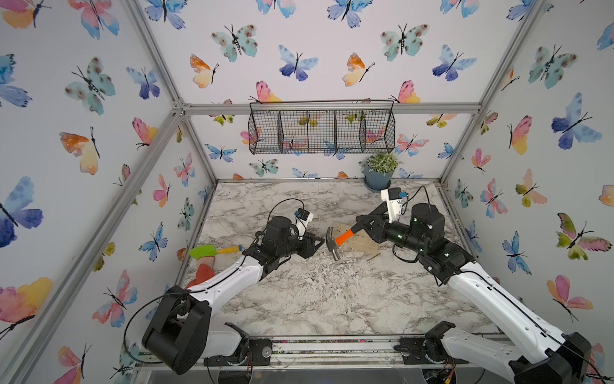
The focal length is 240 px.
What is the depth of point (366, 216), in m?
0.676
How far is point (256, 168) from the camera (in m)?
1.227
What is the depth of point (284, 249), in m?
0.701
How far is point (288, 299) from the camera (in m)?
0.862
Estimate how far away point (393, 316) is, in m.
0.828
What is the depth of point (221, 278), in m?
0.508
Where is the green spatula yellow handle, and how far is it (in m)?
(200, 252), 0.991 m
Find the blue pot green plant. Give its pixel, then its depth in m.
(378, 169), 1.098 m
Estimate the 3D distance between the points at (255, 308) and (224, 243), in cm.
31.1
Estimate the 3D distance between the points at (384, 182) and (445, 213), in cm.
30.7
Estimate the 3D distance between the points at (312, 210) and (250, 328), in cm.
53.4
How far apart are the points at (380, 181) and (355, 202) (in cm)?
16.4
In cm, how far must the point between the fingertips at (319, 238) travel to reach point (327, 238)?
5.9
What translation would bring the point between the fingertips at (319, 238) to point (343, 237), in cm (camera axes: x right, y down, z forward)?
7.2, -1.5, -9.4
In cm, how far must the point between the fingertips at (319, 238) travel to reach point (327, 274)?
17.7
